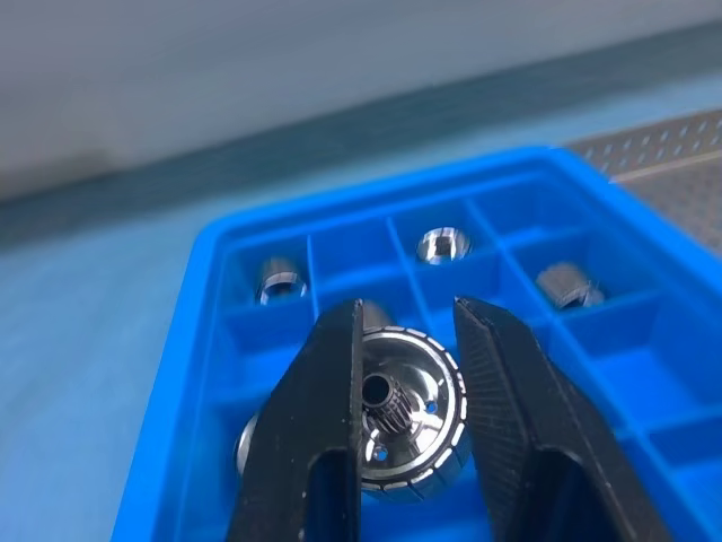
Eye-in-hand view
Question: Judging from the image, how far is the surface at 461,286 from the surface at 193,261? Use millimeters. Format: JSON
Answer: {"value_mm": 150}

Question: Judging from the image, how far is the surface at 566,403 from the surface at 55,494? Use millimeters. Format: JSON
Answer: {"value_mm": 266}

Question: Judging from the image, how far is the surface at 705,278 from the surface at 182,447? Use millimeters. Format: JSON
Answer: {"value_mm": 214}

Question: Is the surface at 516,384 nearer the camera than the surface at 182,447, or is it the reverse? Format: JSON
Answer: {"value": "surface at 516,384"}

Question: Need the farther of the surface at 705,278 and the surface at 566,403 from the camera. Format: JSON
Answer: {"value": "surface at 705,278"}

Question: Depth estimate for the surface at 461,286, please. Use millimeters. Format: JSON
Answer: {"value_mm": 244}

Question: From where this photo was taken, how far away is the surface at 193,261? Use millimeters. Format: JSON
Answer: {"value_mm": 247}

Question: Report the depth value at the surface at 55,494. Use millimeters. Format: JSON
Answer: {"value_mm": 225}

